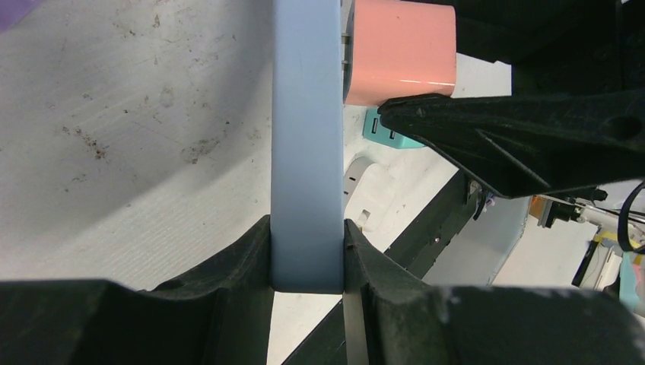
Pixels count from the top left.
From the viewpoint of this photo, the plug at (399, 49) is 5.0 in away.
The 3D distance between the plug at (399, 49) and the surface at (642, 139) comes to 3.3 in.
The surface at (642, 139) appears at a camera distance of 4.0 in.
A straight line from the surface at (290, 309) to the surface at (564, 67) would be 10.0 in long.
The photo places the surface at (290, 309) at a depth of 11.3 in.
